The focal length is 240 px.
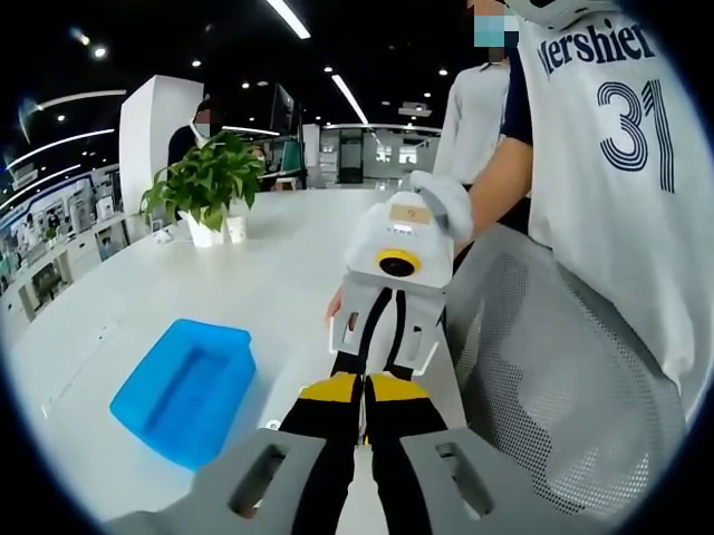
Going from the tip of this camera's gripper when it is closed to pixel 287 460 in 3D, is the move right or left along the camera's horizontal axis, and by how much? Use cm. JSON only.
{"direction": "left", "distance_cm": 2.2}

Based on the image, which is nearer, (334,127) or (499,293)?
(499,293)

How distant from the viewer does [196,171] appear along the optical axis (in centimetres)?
48.4

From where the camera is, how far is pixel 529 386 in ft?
0.547

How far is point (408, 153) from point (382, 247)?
564.8cm

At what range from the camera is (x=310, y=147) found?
4906 mm

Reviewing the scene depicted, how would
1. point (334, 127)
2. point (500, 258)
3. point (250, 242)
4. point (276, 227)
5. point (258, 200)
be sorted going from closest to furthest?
point (500, 258) → point (250, 242) → point (276, 227) → point (258, 200) → point (334, 127)

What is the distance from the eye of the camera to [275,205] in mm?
1165

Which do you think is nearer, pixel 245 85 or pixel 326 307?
pixel 326 307

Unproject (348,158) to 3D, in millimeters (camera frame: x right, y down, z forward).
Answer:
(-270, -2555, 5074)

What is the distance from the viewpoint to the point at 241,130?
407.3 centimetres

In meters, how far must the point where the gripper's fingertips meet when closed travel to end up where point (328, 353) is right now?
0.174

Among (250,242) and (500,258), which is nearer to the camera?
(500,258)

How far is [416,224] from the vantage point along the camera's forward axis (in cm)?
13.4

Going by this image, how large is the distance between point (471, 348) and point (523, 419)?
131mm

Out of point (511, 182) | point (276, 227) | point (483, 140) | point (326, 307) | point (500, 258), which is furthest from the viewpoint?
point (276, 227)

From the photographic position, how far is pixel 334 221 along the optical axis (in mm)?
839

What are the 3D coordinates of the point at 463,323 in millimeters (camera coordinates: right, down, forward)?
(149, 80, 310)

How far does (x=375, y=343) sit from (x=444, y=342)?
93mm

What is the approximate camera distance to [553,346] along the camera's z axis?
162 mm

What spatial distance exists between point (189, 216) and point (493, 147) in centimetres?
83.9

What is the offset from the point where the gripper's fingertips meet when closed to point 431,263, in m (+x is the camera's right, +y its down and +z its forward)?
(0.041, -0.061, 0.026)

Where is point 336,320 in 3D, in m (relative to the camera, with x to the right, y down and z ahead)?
(-0.019, 0.041, 0.182)

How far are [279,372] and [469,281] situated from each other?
29.1 cm

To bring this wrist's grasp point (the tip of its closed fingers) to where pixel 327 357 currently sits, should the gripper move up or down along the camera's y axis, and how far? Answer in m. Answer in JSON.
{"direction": "down", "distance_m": 0.051}

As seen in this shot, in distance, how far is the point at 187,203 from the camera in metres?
0.460

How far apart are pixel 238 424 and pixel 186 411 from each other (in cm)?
6.7
